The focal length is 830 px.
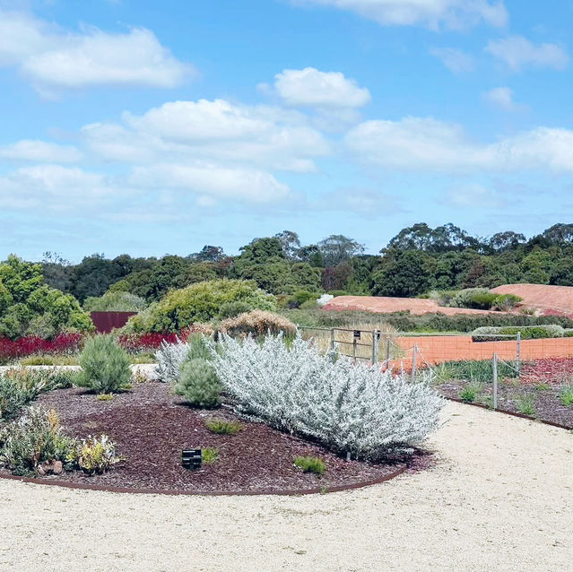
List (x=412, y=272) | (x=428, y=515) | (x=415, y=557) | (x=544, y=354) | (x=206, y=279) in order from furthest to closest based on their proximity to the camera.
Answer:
(x=412, y=272) > (x=206, y=279) > (x=544, y=354) > (x=428, y=515) > (x=415, y=557)

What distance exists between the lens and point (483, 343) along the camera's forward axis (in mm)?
22955

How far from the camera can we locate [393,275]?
62.0 metres

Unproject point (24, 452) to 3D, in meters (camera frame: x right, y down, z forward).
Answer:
(-2.57, 1.63, 8.19)

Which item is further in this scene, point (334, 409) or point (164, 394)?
point (164, 394)

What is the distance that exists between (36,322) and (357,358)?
1046 cm

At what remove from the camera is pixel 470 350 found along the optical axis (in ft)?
72.7

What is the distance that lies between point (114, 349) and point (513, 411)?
6423mm

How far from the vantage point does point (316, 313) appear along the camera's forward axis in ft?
122

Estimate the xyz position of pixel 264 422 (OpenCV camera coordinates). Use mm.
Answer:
(-270, 1648, 10054)

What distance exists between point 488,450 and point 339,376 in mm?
2499

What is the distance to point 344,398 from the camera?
9218 millimetres

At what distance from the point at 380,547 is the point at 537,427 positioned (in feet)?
21.5

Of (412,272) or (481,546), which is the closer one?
(481,546)

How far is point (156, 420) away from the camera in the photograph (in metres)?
9.80

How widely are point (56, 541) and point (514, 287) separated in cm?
4524

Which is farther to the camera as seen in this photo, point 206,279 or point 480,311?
point 206,279

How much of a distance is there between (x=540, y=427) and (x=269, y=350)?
4185 mm

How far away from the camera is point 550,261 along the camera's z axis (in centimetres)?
5982

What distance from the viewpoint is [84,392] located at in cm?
1219

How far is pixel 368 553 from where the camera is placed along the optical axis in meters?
6.17

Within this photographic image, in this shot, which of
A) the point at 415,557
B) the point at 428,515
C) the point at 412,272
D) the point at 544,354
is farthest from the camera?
the point at 412,272

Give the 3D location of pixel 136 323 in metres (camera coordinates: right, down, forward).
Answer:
(-4.59, 1.14, 25.54)
